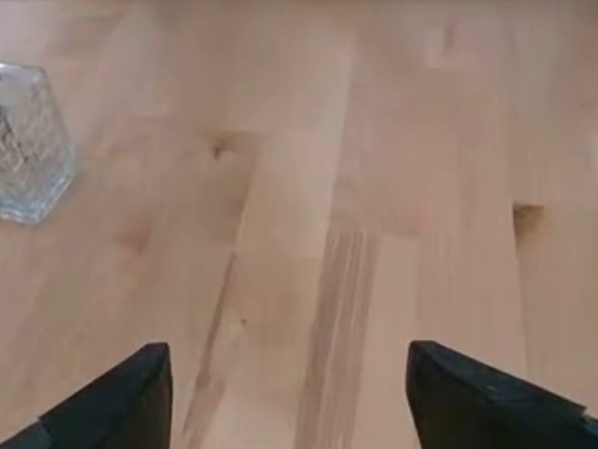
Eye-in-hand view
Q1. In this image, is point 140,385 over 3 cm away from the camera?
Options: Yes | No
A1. Yes

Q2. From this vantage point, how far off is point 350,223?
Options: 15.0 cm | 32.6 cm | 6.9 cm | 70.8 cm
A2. 32.6 cm

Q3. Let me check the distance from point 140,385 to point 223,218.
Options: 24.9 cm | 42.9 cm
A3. 24.9 cm

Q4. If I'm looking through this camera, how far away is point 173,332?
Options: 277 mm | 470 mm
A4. 277 mm

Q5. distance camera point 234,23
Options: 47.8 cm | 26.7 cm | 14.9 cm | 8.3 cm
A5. 47.8 cm

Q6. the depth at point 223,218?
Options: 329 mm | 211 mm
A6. 329 mm

